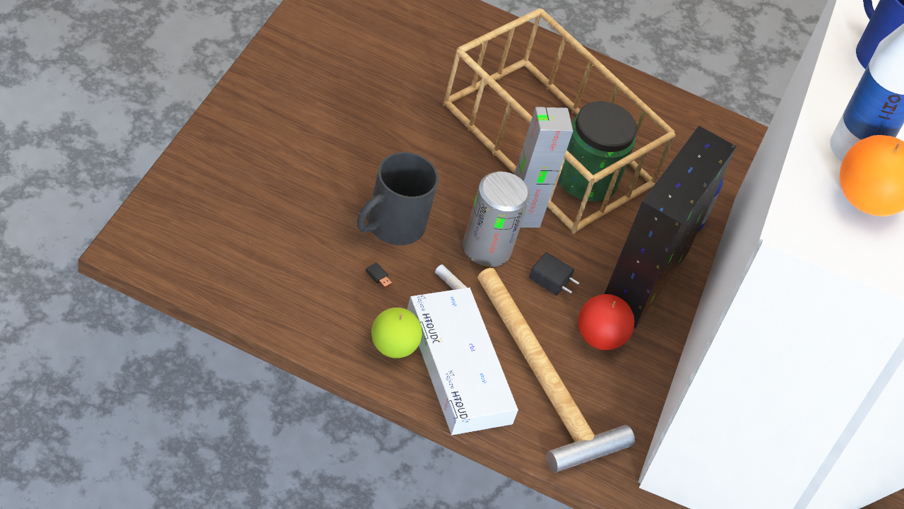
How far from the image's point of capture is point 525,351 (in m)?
2.198

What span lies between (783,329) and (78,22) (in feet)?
6.095

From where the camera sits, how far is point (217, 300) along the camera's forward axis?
2.183 m

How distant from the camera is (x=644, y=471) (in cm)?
210.8

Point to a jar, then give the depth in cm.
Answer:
[597, 147], 231.6 cm

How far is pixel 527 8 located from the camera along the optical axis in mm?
3536

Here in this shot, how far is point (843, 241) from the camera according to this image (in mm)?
1784

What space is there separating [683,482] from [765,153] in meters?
0.425

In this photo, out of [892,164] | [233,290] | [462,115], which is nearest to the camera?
[892,164]

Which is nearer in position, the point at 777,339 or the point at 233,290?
the point at 777,339

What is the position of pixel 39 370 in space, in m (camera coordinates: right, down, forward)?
(-0.657, 0.185, 2.798)

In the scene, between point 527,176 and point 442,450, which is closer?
point 527,176

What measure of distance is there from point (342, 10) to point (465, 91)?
228 mm

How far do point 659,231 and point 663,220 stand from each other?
0.070 feet

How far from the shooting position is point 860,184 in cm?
176.9

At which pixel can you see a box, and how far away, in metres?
(462, 362), 2.150 metres

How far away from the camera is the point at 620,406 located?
219.4cm

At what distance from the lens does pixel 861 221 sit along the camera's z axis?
1.807m

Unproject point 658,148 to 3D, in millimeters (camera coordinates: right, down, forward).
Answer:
(292, -149, 2486)
